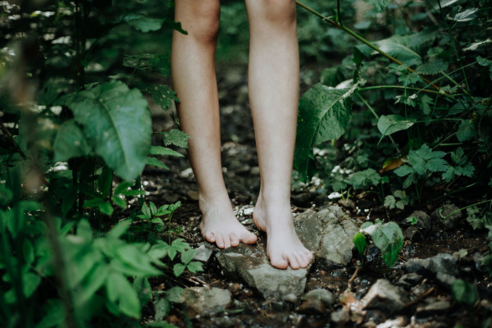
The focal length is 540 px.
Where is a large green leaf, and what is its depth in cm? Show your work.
Location: (116, 125)
Edges: (95, 86), (139, 173)
Span in the image = sqrt((139 - 95)^2 + (173 - 86)^2) = 97 px
True span ≈ 15.3 cm
Distance from the camera = focal length * true span / span in the image = 540 * 15.3 / 97 = 85.2 cm
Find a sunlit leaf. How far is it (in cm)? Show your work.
Location: (320, 121)
Edges: (297, 169), (337, 88)
Span in the image = sqrt((337 - 297)^2 + (169 - 88)^2) = 90 px
True span ≈ 20.8 cm
Distance from the camera = focal length * true span / span in the image = 540 * 20.8 / 90 = 124.8 cm
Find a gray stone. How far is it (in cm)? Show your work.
Location: (261, 271)
Edges: (219, 252), (302, 290)
Span in the image = sqrt((302 - 219)^2 + (290 - 252)^2) = 91 px
True span ≈ 17.7 cm
Distance from the camera = focal length * true span / span in the image = 540 * 17.7 / 91 = 105.0 cm
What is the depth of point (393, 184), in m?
1.264
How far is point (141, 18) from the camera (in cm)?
89.3
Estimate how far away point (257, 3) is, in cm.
108.0
